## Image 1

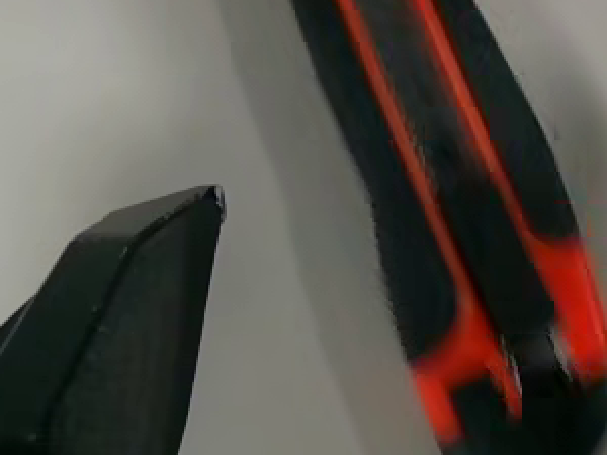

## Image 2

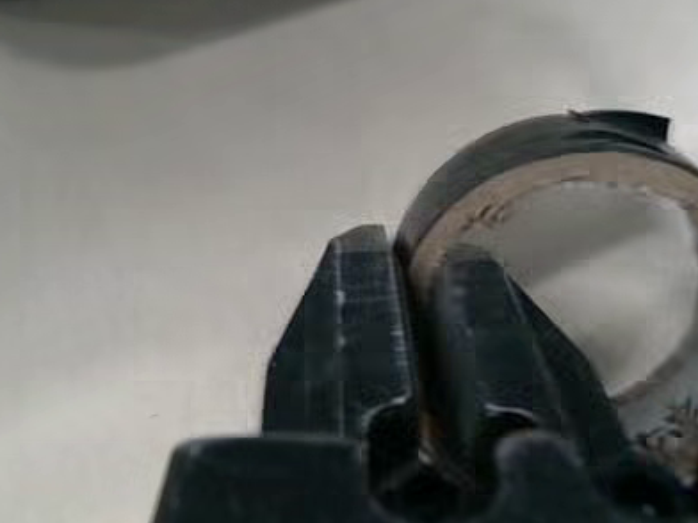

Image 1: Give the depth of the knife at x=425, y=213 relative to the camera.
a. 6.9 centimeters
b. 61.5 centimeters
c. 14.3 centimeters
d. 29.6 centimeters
c
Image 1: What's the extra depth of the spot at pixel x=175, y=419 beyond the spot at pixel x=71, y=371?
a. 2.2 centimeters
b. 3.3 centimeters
a
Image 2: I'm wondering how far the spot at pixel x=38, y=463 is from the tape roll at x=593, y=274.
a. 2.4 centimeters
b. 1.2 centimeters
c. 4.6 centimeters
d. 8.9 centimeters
d
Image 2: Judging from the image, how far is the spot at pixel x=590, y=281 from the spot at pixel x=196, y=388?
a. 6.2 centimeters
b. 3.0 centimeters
a
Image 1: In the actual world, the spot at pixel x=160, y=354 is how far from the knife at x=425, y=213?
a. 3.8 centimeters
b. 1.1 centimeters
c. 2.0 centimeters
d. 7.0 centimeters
d
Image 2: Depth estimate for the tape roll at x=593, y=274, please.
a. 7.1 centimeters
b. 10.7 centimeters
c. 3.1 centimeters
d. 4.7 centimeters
b
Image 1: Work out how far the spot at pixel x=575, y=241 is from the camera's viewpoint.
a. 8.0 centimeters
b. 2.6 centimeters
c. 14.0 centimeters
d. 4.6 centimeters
c
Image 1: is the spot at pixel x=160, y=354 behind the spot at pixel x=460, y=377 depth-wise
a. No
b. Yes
a
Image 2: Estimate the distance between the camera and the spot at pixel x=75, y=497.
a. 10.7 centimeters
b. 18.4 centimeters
a
